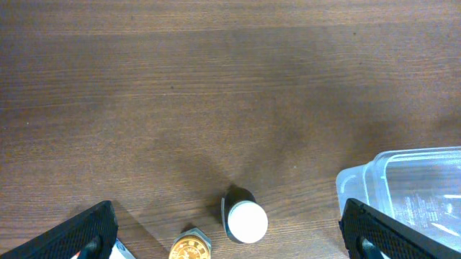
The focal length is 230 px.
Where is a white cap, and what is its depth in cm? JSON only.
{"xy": [247, 219], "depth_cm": 18.0}
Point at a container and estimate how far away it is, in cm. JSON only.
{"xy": [407, 183], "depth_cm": 31.0}
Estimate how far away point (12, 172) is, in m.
0.279
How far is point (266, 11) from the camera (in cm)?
37.0
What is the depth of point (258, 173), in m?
0.300
